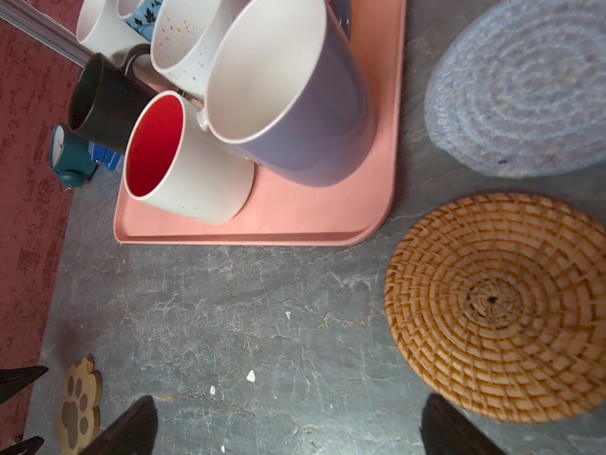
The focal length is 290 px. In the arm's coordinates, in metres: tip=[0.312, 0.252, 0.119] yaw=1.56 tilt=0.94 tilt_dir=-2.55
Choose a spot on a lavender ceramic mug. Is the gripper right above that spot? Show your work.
Lavender ceramic mug: pixel (269, 50)
Where the gripper would land: (389, 375)
Error right in the image ≈ -0.034 m
Error up in the image ≈ 0.191 m
Image right, in the arm's axes = (cos(yaw), sin(yaw)) = (cos(1.56), sin(1.56)) = (0.011, 1.000)
Image up, in the arm's axes = (-sin(yaw), cos(yaw)) = (-1.000, 0.011)
Move = error right × image right + error up × image up = -0.034 × (0.011, 1.000) + 0.191 × (-1.000, 0.011) = (-0.191, -0.032) m
Goal = tip + move = (0.312, 0.252) + (-0.191, -0.032) = (0.121, 0.220) m
Length of the move = √((-0.191)² + (-0.032)²) = 0.194 m
Lined up (within 0.02 m)? 0.194 ≥ 0.02, so no
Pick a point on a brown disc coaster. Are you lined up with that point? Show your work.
Brown disc coaster: pixel (517, 311)
Where the gripper would land: (389, 375)
Error right in the image ≈ 0.068 m
Error up in the image ≈ 0.033 m
Image right, in the arm's axes = (cos(yaw), sin(yaw)) = (cos(1.56), sin(1.56)) = (0.011, 1.000)
Image up, in the arm's axes = (-sin(yaw), cos(yaw)) = (-1.000, 0.011)
Move = error right × image right + error up × image up = 0.068 × (0.011, 1.000) + 0.033 × (-1.000, 0.011) = (-0.032, 0.068) m
Goal = tip + move = (0.312, 0.252) + (-0.032, 0.068) = (0.280, 0.320) m
Length of the move = √((-0.032)² + 0.068²) = 0.075 m
Lined up (within 0.02 m)? 0.075 ≥ 0.02, so no
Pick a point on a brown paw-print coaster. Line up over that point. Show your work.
Brown paw-print coaster: pixel (78, 420)
Where the gripper would land: (389, 375)
Error right in the image ≈ -0.412 m
Error up in the image ≈ -0.079 m
Image right, in the arm's axes = (cos(yaw), sin(yaw)) = (cos(1.56), sin(1.56)) = (0.011, 1.000)
Image up, in the arm's axes = (-sin(yaw), cos(yaw)) = (-1.000, 0.011)
Move = error right × image right + error up × image up = -0.412 × (0.011, 1.000) + (-0.079) × (-1.000, 0.011) = (0.074, -0.413) m
Goal = tip + move = (0.312, 0.252) + (0.074, -0.413) = (0.386, -0.161) m
Length of the move = √(0.074² + (-0.413)²) = 0.420 m
Lined up before moving (within 0.02 m)? 0.420 ≥ 0.02, so no
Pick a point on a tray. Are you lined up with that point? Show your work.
Tray: pixel (289, 213)
Where the gripper would land: (389, 375)
Error right in the image ≈ -0.068 m
Error up in the image ≈ 0.114 m
Image right, in the arm's axes = (cos(yaw), sin(yaw)) = (cos(1.56), sin(1.56)) = (0.011, 1.000)
Image up, in the arm's axes = (-sin(yaw), cos(yaw)) = (-1.000, 0.011)
Move = error right × image right + error up × image up = -0.068 × (0.011, 1.000) + 0.114 × (-1.000, 0.011) = (-0.115, -0.067) m
Goal = tip + move = (0.312, 0.252) + (-0.115, -0.067) = (0.197, 0.185) m
Length of the move = √((-0.115)² + (-0.067)²) = 0.133 m
Lined up (within 0.02 m)? 0.133 ≥ 0.02, so no
